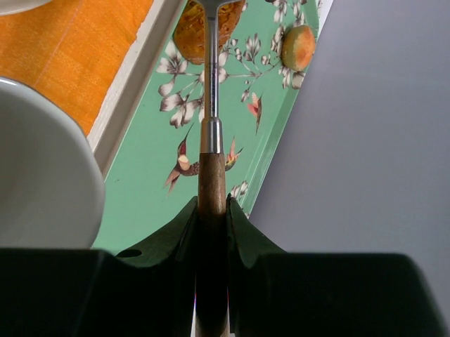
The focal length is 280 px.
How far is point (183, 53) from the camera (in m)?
0.256
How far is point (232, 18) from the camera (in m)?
0.255
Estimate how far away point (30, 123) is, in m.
0.076
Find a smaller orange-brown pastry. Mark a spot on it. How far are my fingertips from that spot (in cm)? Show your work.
Where the fingertips would meet: pixel (213, 203), depth ≈ 14.9 cm
Smaller orange-brown pastry: pixel (299, 43), depth ≈ 40.8 cm
Ahead = object depth - fingertip depth = 40.8 - 14.9 = 25.9 cm
Right of the fingertips ≈ 11.6 cm
Down from the fingertips ≈ -20.9 cm
Straight-line distance = sqrt(ahead^2 + right^2 + down^2) = sqrt(25.9^2 + 11.6^2 + (-20.9)^2) = 35.2 cm
